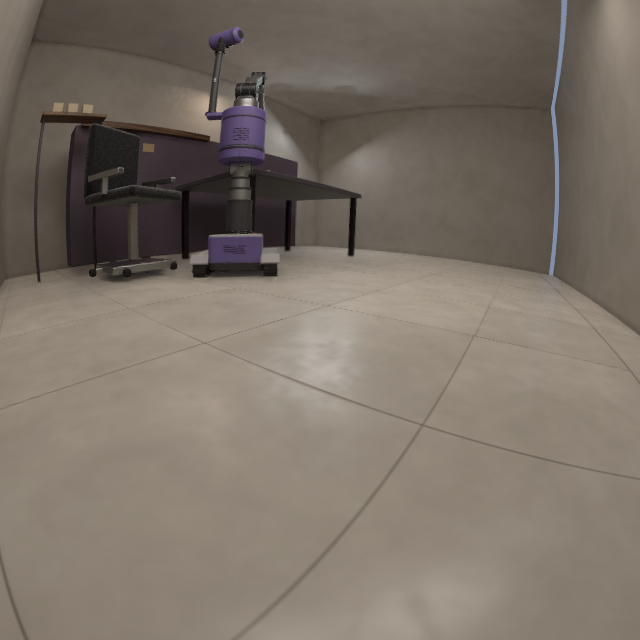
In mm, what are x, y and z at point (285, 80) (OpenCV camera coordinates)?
(-501, -3479, 3522)

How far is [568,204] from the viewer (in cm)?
268.1

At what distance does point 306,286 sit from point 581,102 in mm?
3034

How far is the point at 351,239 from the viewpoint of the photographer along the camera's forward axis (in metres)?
3.447

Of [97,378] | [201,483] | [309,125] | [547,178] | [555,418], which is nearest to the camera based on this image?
[201,483]

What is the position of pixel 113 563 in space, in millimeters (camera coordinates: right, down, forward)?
(-174, 205, 159)

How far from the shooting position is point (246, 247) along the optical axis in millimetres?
1608

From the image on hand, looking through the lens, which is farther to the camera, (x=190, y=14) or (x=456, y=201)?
(x=456, y=201)

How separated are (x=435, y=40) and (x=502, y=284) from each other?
278.7 cm

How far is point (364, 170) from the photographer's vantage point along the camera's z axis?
5023 millimetres

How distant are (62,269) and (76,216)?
0.718 metres

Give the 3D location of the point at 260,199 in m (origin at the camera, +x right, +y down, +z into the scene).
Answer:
(-0.784, -1.588, 3.806)

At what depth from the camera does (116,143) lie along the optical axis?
5.015ft

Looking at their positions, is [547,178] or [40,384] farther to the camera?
[547,178]

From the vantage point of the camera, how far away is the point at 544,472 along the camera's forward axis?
27.6cm

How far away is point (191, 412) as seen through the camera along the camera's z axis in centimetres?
40.6

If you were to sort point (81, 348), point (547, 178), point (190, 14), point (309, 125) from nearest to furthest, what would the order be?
point (81, 348), point (190, 14), point (547, 178), point (309, 125)

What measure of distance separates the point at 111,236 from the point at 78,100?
5.698 ft

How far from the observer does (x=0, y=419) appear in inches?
11.03

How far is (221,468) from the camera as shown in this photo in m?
0.305

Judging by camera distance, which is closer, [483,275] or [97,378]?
[97,378]

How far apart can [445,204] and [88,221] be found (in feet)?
15.530

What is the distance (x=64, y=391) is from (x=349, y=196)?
332.8 centimetres
